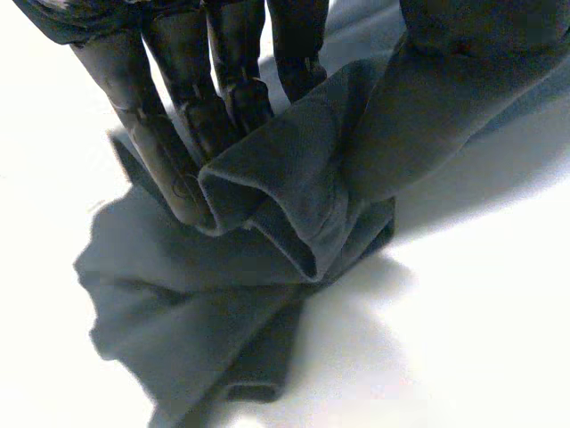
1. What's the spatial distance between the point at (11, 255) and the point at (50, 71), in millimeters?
254 millimeters
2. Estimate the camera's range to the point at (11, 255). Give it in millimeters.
475 millimeters
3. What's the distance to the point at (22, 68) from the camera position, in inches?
17.5 inches
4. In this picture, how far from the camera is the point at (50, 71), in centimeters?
46.0 centimeters
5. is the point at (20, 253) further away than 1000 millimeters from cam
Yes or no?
no
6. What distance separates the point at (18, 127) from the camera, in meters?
0.454 meters
